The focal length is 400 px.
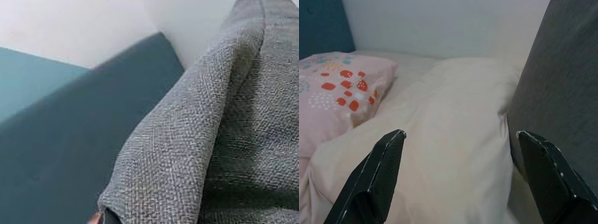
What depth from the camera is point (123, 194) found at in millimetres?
85

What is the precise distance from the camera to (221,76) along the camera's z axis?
0.116 metres

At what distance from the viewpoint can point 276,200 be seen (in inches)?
4.05

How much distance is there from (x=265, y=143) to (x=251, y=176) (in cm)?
1.2

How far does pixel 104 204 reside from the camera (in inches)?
3.37

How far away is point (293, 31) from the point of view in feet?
0.492

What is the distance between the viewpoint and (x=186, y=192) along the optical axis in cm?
8.5

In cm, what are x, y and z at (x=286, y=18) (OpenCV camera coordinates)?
(5.1, -3.5, 16.0)

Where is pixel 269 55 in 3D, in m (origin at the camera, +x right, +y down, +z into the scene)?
(0.039, -0.018, 0.136)

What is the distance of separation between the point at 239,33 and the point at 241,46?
0.036 ft

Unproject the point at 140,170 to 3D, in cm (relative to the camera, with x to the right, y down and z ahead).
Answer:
(-0.2, 1.3, 9.0)

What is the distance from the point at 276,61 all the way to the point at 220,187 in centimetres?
4.9

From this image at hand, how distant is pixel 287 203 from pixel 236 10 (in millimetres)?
105

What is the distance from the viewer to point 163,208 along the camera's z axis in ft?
0.266

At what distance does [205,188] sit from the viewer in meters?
0.109

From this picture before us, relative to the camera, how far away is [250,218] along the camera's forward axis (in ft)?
0.321

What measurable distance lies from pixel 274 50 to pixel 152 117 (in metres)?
0.053
